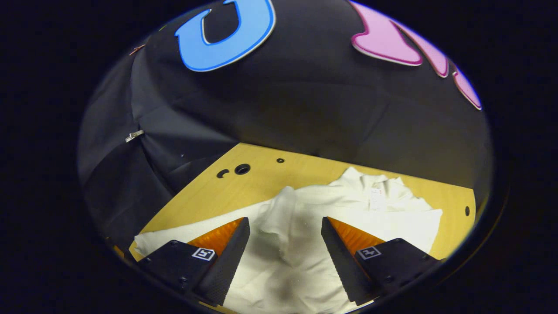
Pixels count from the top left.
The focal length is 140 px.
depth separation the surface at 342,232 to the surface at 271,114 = 9.5 inches
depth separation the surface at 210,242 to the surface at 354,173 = 9.9 inches
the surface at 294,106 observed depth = 11.6 inches
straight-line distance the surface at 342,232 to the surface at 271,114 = 13.0 inches
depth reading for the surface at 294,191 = 12.6 inches
